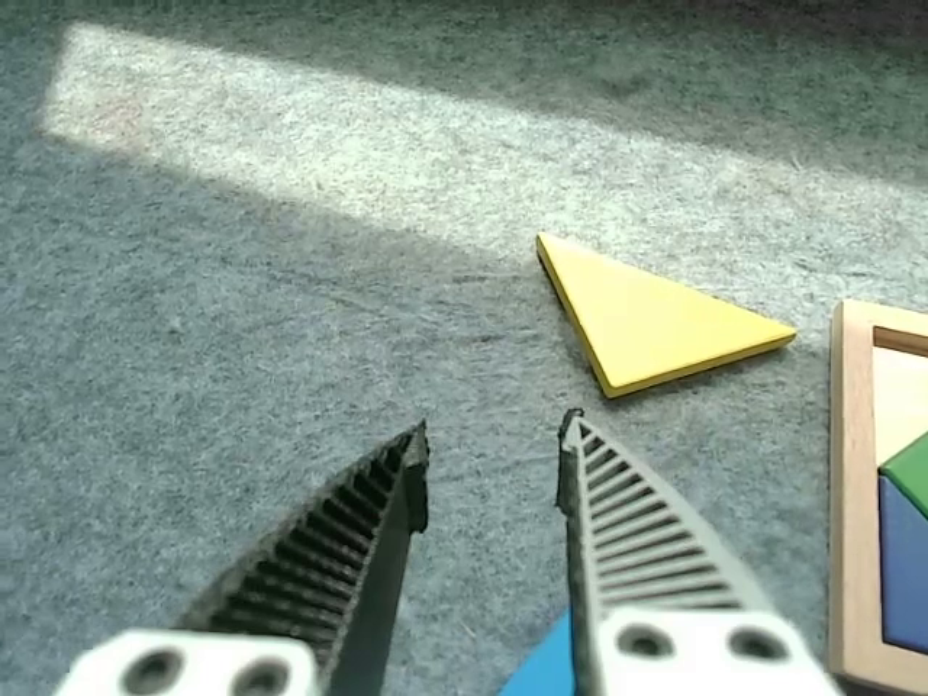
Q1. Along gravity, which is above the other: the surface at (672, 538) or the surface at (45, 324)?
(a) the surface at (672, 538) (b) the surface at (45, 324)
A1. (a) the surface at (672, 538)

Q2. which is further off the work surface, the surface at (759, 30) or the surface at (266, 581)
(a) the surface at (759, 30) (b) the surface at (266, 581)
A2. (b) the surface at (266, 581)

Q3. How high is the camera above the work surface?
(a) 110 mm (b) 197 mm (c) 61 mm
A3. (b) 197 mm

